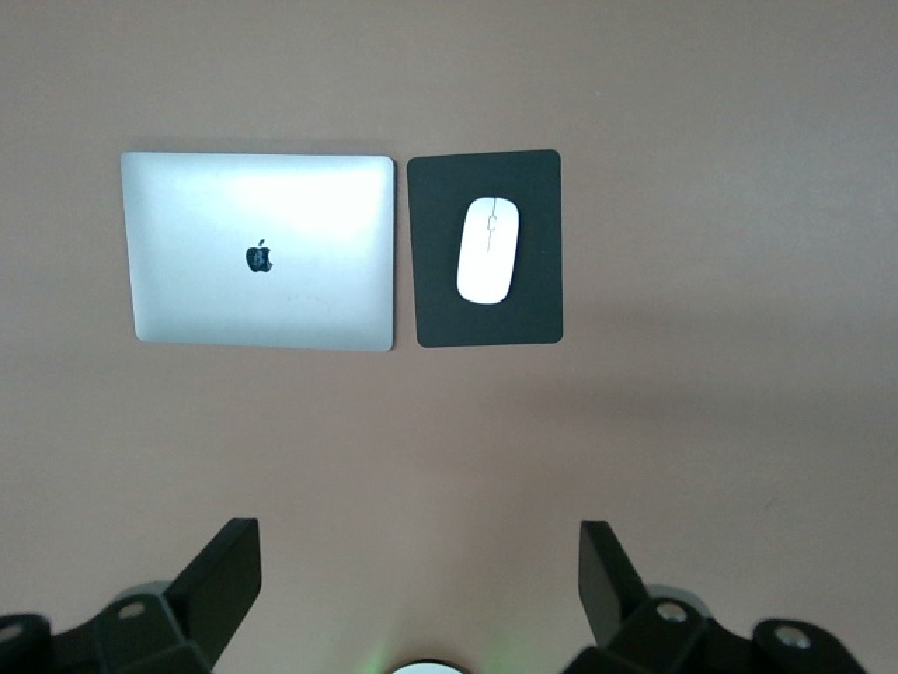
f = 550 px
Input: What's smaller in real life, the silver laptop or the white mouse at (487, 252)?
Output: the white mouse
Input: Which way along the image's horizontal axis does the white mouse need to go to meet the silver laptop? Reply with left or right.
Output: left
